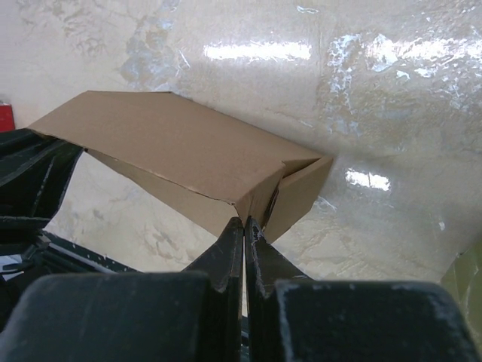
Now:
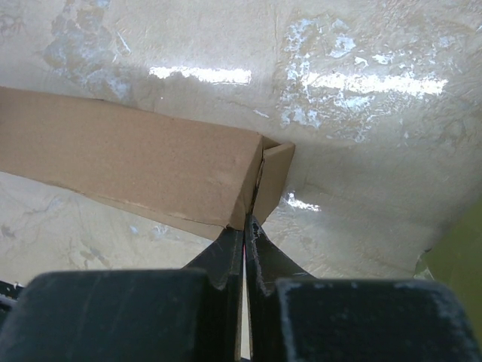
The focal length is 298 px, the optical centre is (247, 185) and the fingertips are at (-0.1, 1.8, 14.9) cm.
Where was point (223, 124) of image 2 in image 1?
[271, 131]
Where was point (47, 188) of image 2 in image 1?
[126, 181]
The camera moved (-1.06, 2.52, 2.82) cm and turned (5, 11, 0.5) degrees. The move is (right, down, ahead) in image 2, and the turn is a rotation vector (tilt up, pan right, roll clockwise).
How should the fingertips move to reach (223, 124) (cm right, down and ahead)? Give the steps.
Match in image 1: (271, 131)
Lens distortion: small
Corrected for the turn = (271, 131) rotated by (-5, -11, -0.5) degrees = (213, 158)
Parallax in y = 158 - 124 = 34 px
Pixels from centre = 158 - 185 = -27 px
Depth = (focal length * move down - pixels from centre * move ahead) / parallax = (298 * 2.52 - (-27) * 2.82) / 34 = (750.96 - (-76.14)) / 34 = 827.1 / 34 = 24.3 cm
Right of the camera = (x - centre x) * depth / focal length = (223 - 247) * 24.3 / 298 = -2.0 cm
Down from the camera = (y - centre y) * depth / focal length = (124 - 185) * 24.3 / 298 = -5.0 cm
From the fingertips = (right, down, depth) - fingertips = (-2.0, -5.0, 24.3) - (-0.1, 1.8, 14.9) = (-1.9, -6.8, 9.4) cm
Is that point where the fingertips would close? no
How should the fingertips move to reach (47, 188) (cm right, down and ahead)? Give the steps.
Match in image 1: (126, 181)
Lens distortion: small
Corrected for the turn = (126, 181) rotated by (-5, -11, -0.5) degrees = (52, 210)
Parallax in y = 210 - 188 = 22 px
Pixels from centre = 210 - 185 = 25 px
Depth = (focal length * move down - pixels from centre * move ahead) / parallax = (298 * 2.52 - 25 * 2.82) / 22 = (750.96 - 70.5) / 22 = 680.46 / 22 = 30.9 cm
Right of the camera ≈ -21.1 cm
Down from the camera ≈ 0.3 cm
From the fingertips = (right, down, depth) - fingertips = (-21.1, 0.3, 30.9) - (-0.1, 1.8, 14.9) = (-21.0, -1.5, 16.0) cm
Is that point where the fingertips would close? no
